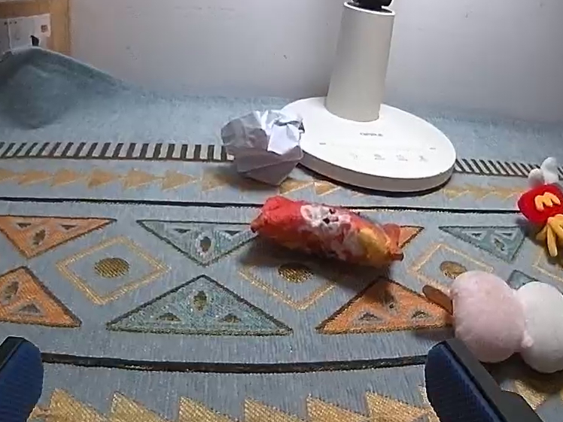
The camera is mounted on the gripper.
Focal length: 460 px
<question>What's the span of the small red plush at [308, 226] along its longest direction? (in centimeters)</question>
<answer>7.8 centimeters</answer>
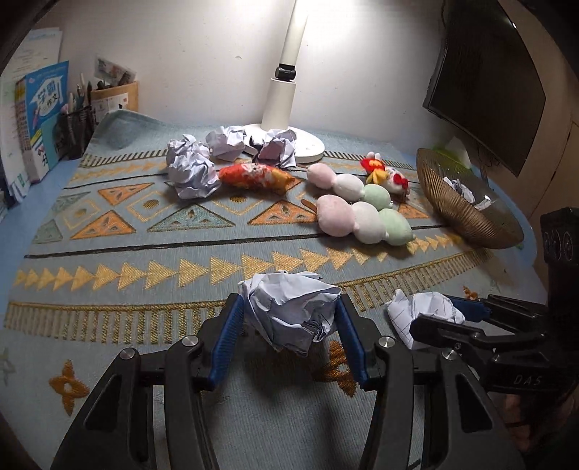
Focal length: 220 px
<question>What's the span of the glossy orange-red snack packet along its longest direction? (in centimeters)</question>
<answer>7.9 centimeters</answer>
